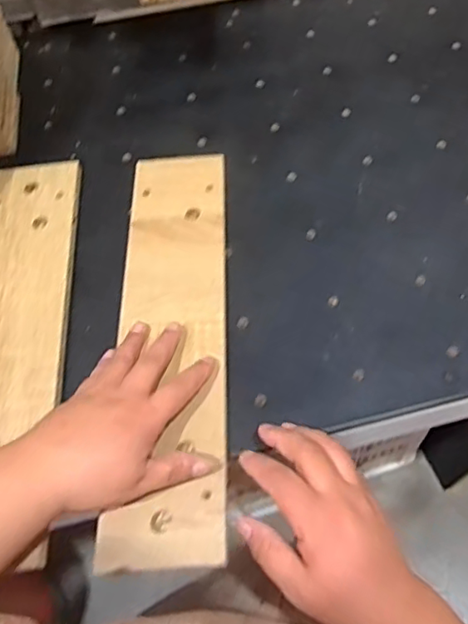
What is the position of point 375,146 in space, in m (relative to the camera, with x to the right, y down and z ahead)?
(0.152, -0.178, 0.579)

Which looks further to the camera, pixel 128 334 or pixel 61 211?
pixel 61 211

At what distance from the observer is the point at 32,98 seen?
0.662m

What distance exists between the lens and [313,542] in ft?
1.186

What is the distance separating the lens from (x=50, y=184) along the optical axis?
586 millimetres

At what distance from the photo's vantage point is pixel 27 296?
52.3 cm

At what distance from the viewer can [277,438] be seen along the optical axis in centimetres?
41.0

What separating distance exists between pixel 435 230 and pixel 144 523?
14.14 inches

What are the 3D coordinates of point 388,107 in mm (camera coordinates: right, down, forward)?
(175, -232, 604)

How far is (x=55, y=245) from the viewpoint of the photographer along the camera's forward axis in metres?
0.548

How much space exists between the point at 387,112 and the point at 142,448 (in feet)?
1.441

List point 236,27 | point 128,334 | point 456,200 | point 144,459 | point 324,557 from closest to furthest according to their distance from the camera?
point 324,557 < point 144,459 < point 128,334 < point 456,200 < point 236,27

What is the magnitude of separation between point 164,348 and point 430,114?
0.392 m

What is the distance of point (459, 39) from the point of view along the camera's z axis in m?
0.644

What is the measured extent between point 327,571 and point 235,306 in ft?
0.746

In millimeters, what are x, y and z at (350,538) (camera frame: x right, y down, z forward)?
(72, 137, 359)

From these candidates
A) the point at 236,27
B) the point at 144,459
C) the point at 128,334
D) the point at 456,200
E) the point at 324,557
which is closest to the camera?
the point at 324,557

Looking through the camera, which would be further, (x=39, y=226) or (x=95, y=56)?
(x=95, y=56)

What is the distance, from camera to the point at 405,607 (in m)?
0.363

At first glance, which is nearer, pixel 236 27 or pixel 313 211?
pixel 313 211

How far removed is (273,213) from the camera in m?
0.557

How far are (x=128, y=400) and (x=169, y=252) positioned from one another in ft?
0.550

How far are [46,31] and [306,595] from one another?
693mm
